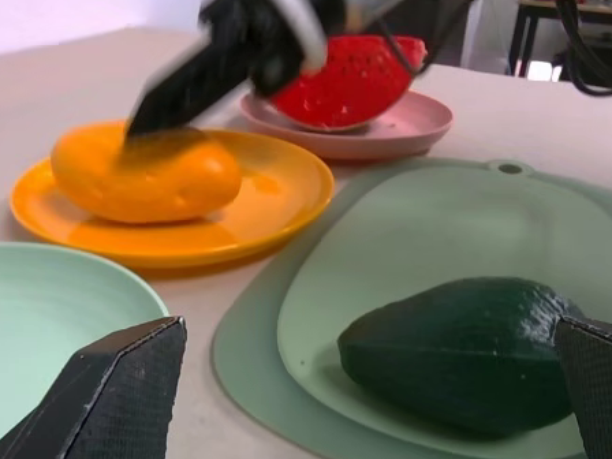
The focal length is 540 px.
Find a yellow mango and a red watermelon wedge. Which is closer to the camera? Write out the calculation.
Yellow mango: pixel (148, 174), depth ≈ 29.2 cm
Red watermelon wedge: pixel (349, 78), depth ≈ 46.1 cm
Comparison: 29.2 < 46.1
Answer: yellow mango
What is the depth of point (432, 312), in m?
0.184
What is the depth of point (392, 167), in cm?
41.5
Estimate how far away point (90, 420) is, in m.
0.065
